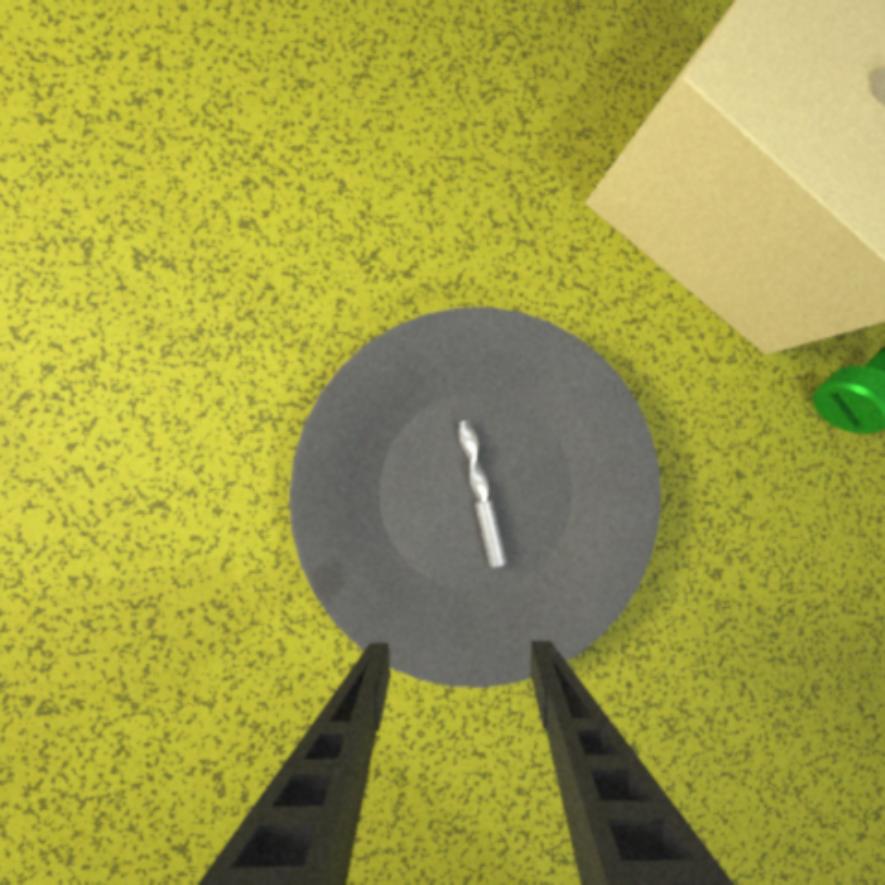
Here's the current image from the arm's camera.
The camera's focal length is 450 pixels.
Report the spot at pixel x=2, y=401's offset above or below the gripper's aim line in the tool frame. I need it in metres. 0.054m up.
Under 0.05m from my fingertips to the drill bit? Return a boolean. False
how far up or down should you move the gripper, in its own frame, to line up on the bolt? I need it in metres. 0.056m up.
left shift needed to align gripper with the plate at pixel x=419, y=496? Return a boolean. True
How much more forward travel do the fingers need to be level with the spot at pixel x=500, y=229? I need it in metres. About 0.165m.
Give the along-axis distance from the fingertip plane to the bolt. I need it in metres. About 0.141m.
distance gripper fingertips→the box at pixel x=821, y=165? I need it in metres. About 0.227m.
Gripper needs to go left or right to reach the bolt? Right.
